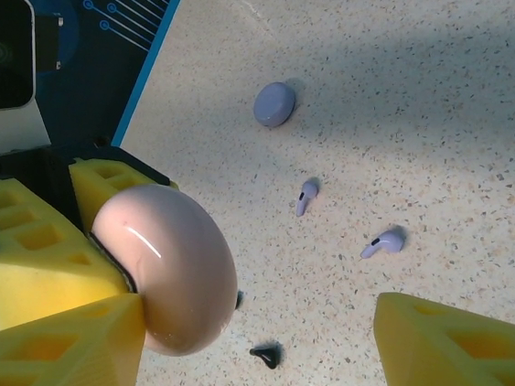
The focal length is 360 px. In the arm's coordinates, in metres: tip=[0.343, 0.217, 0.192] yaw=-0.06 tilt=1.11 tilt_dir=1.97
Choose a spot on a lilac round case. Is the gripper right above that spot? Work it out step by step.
Lilac round case: pixel (274, 103)
Going straight down, the gripper lands at: (463, 336)
Gap right in the picture ~ -0.118 m
Gap up in the picture ~ 0.224 m
Picture right, in the arm's axes = (cos(yaw), sin(yaw)) = (cos(-0.06), sin(-0.06)) = (0.998, -0.060)
Picture up, in the arm's axes = (-sin(yaw), cos(yaw)) = (0.060, 0.998)
Move = gap right * picture right + gap up * picture up = -0.118 * (0.998, -0.060) + 0.224 * (0.060, 0.998) = (-0.104, 0.231) m
Target = tip + move = (0.343, 0.217) + (-0.104, 0.231) = (0.239, 0.448) m
Length of the move = sqrt((-0.104)**2 + 0.231**2) = 0.253 m
Lined up (within 0.02 m)? 0.253 >= 0.02, so no
